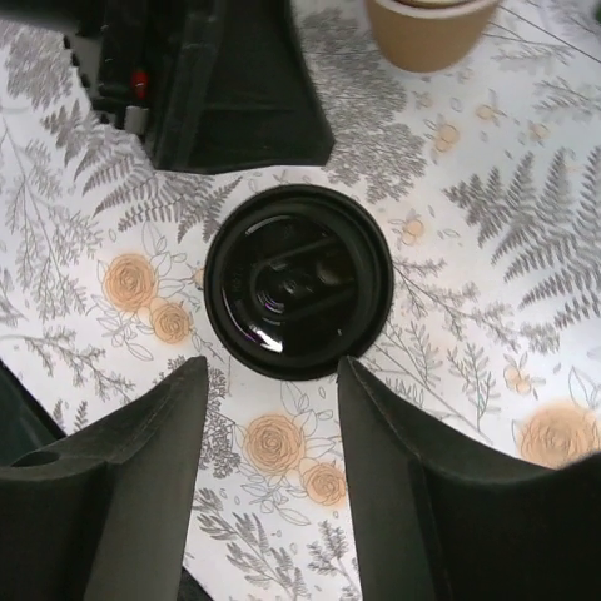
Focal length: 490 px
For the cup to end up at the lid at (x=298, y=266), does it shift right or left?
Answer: Left.
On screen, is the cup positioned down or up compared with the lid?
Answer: Up.
